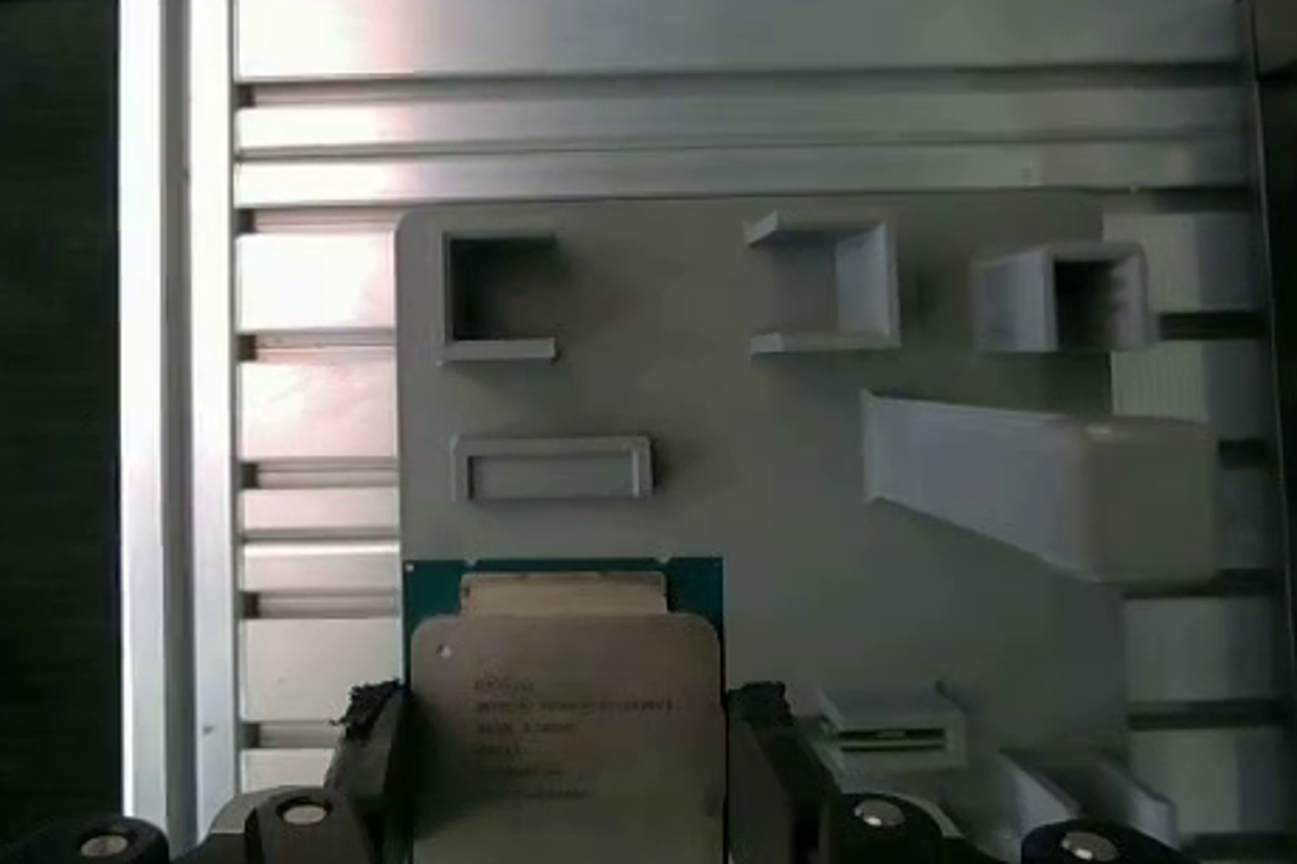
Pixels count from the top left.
Input: Check whether the width of the grey parts holder at (1056, 296) is under 30 mm.
1: No
2: Yes
Output: 1
